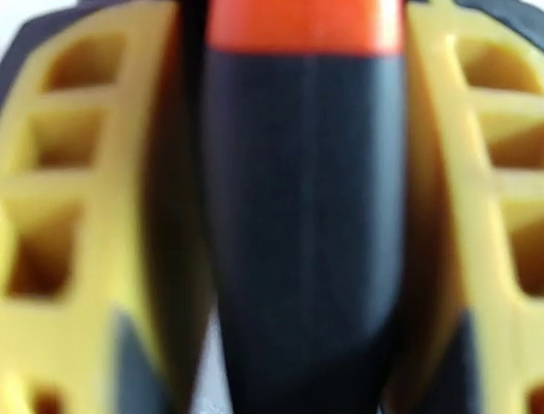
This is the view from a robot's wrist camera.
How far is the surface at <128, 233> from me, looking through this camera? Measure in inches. About 1.4 inches
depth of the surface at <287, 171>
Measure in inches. About 1.4 inches
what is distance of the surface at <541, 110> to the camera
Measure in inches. About 1.6 inches
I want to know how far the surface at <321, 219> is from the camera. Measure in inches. About 1.5 inches
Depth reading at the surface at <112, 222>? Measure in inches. About 1.4 inches
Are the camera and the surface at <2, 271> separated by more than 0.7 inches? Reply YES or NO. YES
